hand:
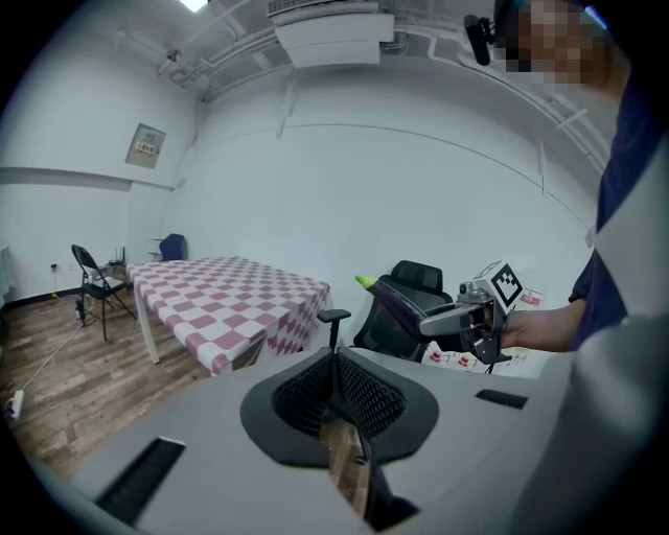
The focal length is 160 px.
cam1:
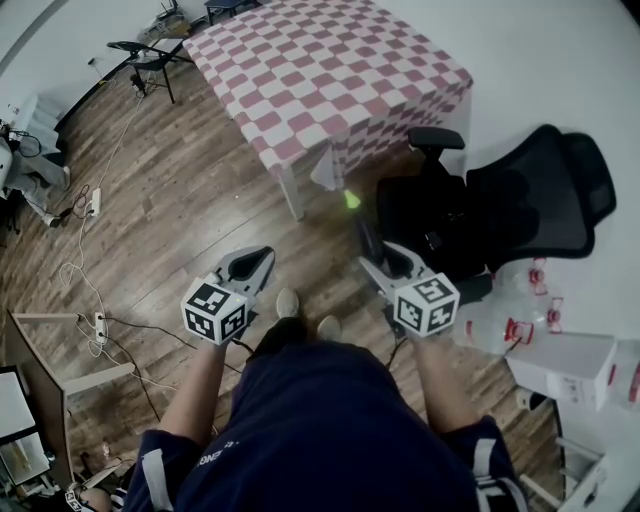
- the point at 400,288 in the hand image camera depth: 1.04 m
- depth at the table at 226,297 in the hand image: 0.64 m
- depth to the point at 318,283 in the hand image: 1.22 m
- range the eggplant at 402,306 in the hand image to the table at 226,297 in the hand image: 0.74 m
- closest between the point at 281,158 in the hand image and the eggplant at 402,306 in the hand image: the eggplant at 402,306 in the hand image
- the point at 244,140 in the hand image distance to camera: 1.33 m
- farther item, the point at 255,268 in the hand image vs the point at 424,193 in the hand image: the point at 255,268 in the hand image
